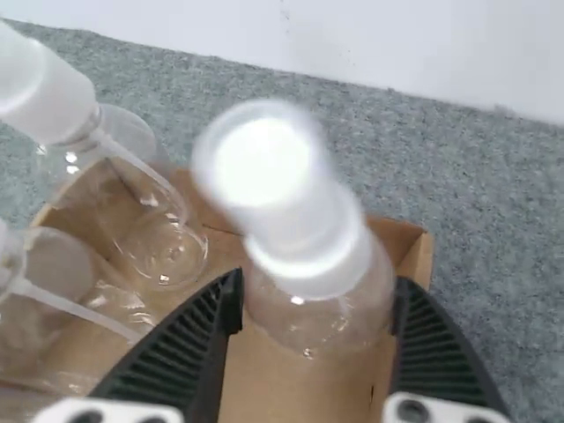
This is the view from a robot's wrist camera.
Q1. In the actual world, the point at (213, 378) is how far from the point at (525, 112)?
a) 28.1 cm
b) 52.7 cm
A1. a

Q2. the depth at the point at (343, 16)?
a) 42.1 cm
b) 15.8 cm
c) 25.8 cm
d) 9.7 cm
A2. c

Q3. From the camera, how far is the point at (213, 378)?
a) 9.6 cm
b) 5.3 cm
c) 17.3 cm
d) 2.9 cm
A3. a

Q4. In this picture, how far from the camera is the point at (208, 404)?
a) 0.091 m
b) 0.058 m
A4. a

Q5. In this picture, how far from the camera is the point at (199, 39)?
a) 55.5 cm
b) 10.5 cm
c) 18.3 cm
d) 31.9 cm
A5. d

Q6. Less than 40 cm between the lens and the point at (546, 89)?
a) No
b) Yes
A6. b

